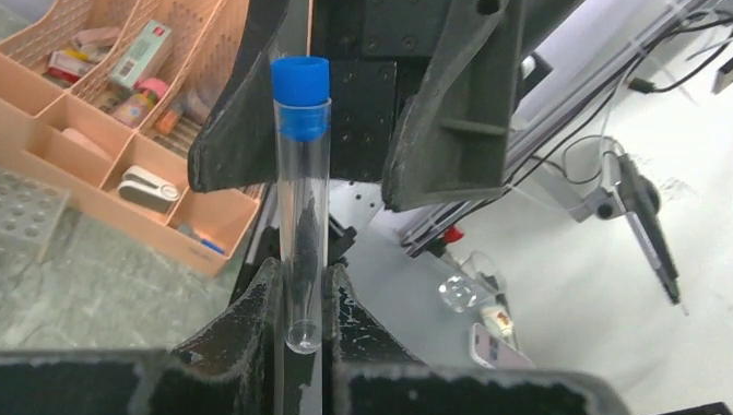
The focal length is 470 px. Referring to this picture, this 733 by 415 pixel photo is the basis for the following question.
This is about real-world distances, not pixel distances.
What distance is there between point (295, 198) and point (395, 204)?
0.024m

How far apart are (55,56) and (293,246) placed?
0.667m

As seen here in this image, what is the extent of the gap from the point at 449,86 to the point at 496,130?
2.9cm

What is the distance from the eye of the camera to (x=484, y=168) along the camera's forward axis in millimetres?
173

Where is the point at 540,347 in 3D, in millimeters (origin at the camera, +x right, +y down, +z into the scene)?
(515, 419, 1438)

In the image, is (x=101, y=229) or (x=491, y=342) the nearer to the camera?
(x=101, y=229)

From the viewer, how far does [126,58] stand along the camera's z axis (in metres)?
0.624

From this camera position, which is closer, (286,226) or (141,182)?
(286,226)

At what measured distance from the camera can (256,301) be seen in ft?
0.341

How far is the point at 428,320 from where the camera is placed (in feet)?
2.604

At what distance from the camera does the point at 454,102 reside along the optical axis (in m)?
0.158

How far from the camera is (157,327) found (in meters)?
0.474

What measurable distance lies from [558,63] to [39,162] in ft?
2.338

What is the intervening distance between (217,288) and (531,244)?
84.6 centimetres

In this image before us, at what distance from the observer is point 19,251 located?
1.390ft

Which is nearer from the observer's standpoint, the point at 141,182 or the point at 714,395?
the point at 141,182

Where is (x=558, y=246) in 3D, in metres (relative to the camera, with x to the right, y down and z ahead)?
(0.465, 0.095, 1.182)

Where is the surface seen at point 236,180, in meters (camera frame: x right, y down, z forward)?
(-0.041, -0.008, 0.144)

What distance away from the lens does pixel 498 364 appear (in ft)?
2.697

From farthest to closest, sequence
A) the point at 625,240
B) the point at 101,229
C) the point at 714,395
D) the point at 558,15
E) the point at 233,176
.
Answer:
the point at 714,395 > the point at 625,240 > the point at 101,229 > the point at 558,15 > the point at 233,176

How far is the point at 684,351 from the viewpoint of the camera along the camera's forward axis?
55.64 inches

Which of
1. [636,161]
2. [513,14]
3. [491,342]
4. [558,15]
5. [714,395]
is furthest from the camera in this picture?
[714,395]

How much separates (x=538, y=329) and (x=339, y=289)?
140.5 cm
